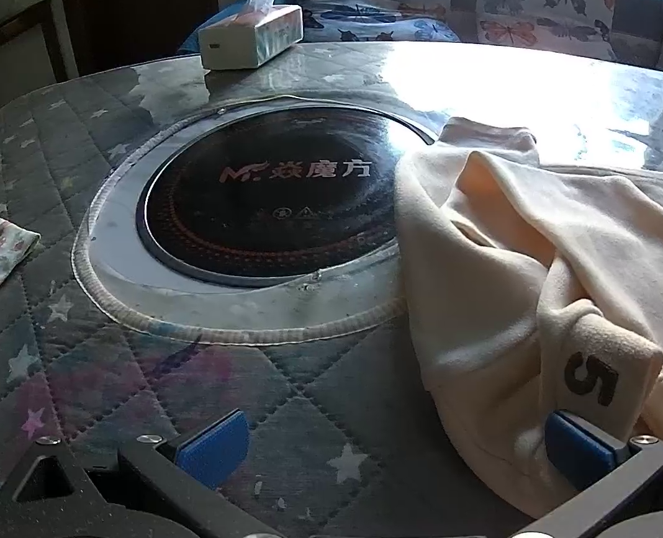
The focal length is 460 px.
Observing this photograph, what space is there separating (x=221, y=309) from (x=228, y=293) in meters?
0.01

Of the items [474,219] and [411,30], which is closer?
[474,219]

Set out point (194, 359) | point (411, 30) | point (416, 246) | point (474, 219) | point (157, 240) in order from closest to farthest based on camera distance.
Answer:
point (416, 246), point (194, 359), point (474, 219), point (157, 240), point (411, 30)

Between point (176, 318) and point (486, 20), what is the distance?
183.2cm

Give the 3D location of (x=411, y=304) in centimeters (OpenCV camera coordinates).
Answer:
(3.3, 1.5, 18.8)

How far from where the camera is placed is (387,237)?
279 mm

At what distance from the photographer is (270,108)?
1.419 ft

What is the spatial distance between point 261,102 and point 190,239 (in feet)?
0.69

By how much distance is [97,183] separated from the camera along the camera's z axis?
361 mm

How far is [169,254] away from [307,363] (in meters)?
0.13

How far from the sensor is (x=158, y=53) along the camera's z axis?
2.11 m

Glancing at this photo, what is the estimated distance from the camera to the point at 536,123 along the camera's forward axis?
38.4 cm

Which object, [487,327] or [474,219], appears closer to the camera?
[487,327]

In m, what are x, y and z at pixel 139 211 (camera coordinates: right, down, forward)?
(-0.145, -0.044, 0.325)

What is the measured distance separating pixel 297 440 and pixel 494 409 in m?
0.08

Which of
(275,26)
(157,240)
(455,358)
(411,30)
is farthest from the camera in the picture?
(411,30)

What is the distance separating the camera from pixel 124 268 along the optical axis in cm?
27.9

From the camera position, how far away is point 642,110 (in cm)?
42.3

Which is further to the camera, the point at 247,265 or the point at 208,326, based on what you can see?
the point at 247,265

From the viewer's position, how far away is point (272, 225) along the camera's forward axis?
29.8 cm

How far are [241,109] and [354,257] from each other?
0.25m

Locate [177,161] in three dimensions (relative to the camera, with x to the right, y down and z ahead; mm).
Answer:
(-133, -93, 375)

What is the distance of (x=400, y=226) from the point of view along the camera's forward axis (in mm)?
202
